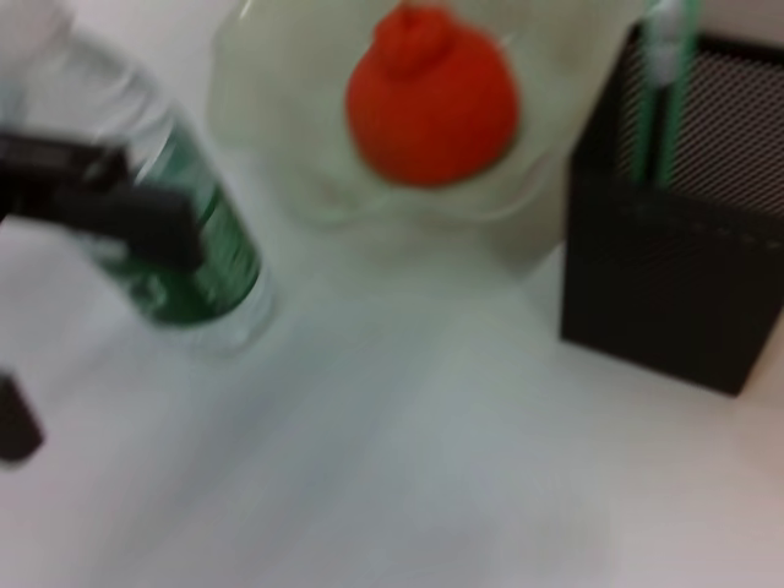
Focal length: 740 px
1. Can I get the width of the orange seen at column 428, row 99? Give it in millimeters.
Probably around 80 millimeters.
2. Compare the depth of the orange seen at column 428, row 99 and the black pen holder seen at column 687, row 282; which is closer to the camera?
The black pen holder sits closer.
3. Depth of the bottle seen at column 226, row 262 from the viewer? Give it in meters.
0.296 meters or so.
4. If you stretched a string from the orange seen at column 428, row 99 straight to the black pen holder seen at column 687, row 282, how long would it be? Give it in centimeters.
I'd say 14.8 centimeters.
